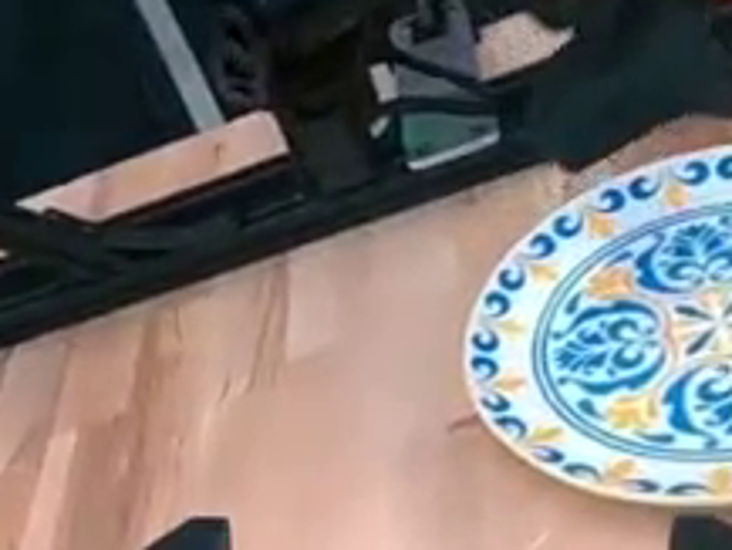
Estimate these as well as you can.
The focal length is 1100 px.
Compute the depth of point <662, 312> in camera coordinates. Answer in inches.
Maybe 17.7 in.

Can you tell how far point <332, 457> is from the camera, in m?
Depth: 0.459 m.

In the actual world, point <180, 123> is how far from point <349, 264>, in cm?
87.5 cm

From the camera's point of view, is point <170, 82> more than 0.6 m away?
yes

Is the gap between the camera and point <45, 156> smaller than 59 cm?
no

